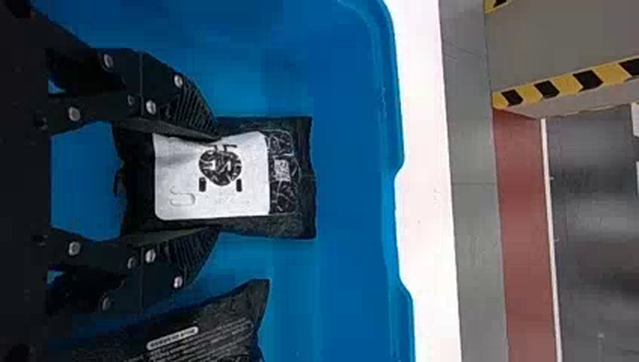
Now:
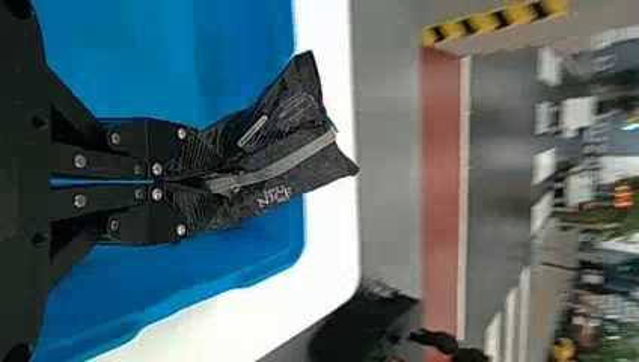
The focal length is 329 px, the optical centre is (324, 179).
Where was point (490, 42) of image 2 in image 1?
[575, 104]
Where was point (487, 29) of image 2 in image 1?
[572, 91]
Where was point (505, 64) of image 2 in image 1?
[589, 122]
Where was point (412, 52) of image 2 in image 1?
[484, 117]
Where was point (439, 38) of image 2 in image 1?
[514, 101]
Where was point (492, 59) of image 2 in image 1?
[573, 119]
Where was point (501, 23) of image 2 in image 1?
[589, 83]
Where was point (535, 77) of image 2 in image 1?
[628, 135]
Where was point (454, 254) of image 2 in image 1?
[549, 345]
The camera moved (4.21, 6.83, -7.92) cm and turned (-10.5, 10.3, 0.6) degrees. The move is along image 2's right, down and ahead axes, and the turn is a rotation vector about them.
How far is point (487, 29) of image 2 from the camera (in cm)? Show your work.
In image 1: (572, 91)
Lens distortion: small
Without the rotation = (572, 91) rotated by (10.5, -10.3, -0.6) degrees = (501, 34)
Parallax in x = 501 − 487 = 14 px
Pixels from centre = 501 − 324 = 177 px
Depth = (focal length × move right − pixels from centre × move ahead) / parallax = (329 × 4.21 − 177 × (-7.92)) / 14 = (1385.09 − (-1401.84)) / 14 = 2786.93 / 14 = 199.1 cm
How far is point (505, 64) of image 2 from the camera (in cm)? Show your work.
In image 1: (589, 122)
Lens distortion: small
Without the rotation = (589, 122) rotated by (10.5, -10.3, -0.6) degrees = (512, 65)
Parallax in x = 512 − 505 = 7 px, too small to triangulate
Estimated depth ≈ 390.0 cm
